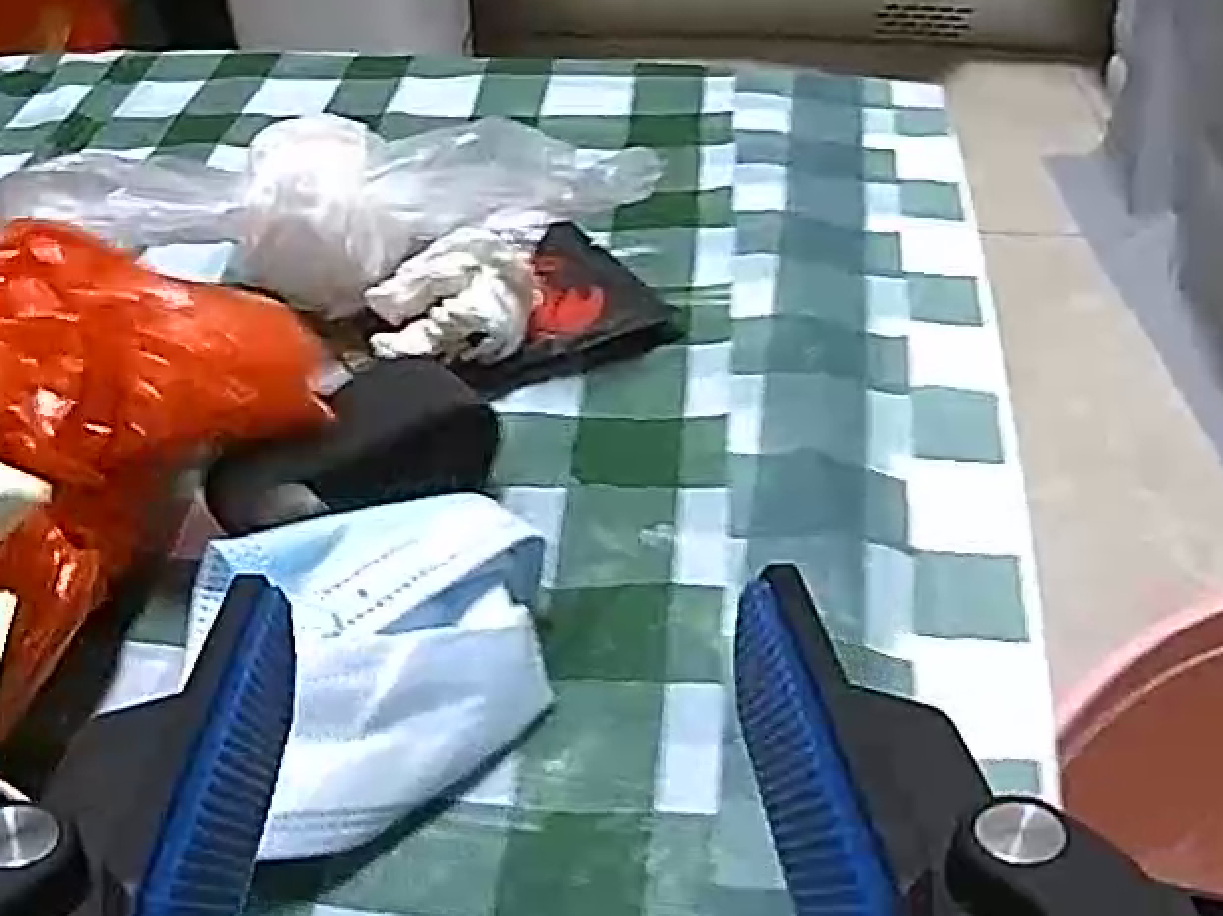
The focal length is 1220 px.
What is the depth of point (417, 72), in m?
0.50
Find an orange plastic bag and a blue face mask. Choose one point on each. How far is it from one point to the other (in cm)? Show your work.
Orange plastic bag: pixel (88, 365), depth: about 24.4 cm
Blue face mask: pixel (407, 599), depth: about 22.8 cm
Gap in the image plane: about 8.1 cm
Depth gap = 24.4 - 22.8 = 1.6 cm
Distance = sqrt(gap in the image plane^2 + depth gap^2) = sqrt(8.1^2 + 1.6^2) = 8.3 cm
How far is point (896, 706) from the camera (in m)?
0.09
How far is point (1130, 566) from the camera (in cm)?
64.9
